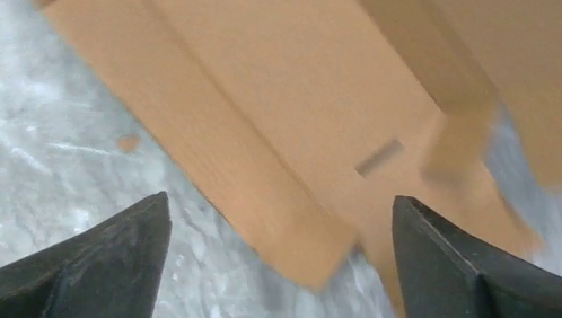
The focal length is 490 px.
Measured from the camera, pixel (1,302) is 2.9 in away.
The range from the camera to pixel (543,2) is 7.5 in.
The z-distance from the camera to pixel (304,183) is 11.2 in.
The direct distance between pixel (10,23) and pixel (304,183) works out to 6.9 in.
From where the picture was taken, pixel (41,208) is about 10.1 in away.
From where the picture was taken, pixel (301,72) is about 10.9 in away.
